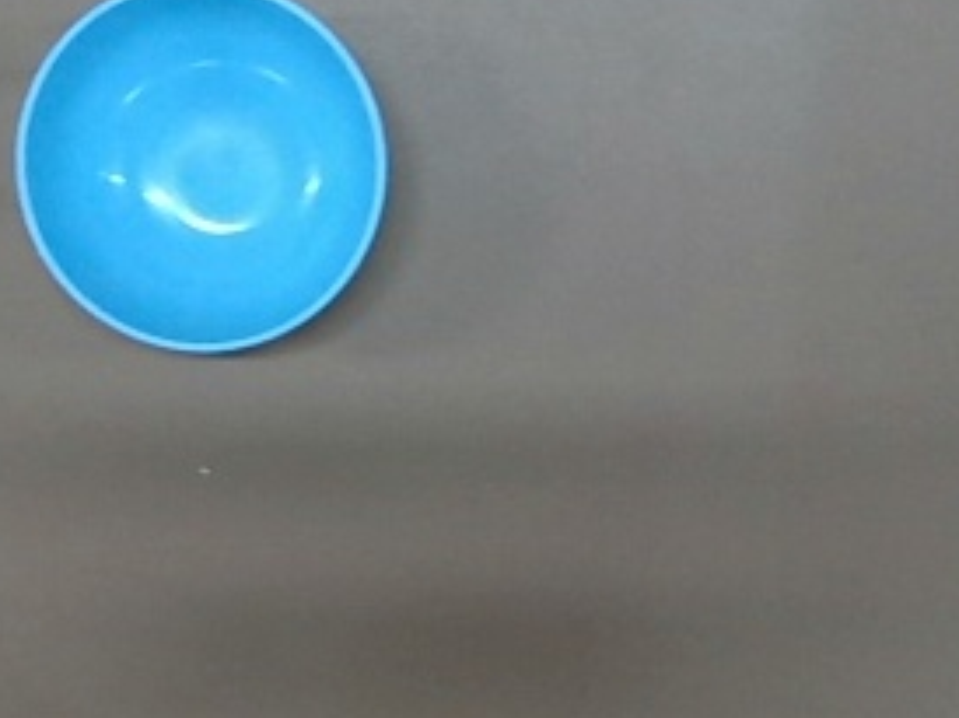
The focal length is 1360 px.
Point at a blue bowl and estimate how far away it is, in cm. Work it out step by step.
Location: (201, 138)
Opposite edges: (35, 81), (367, 247)
Span in the image = √((367 − 35)² + (247 − 81)²) = 371 px
Real span ≈ 13.4 cm
Depth = focal length × real span ÷ span in the image = 1360 × 13.4 ÷ 371 = 49.1 cm
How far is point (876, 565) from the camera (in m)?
0.548
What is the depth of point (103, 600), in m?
0.567
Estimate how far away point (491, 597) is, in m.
0.558
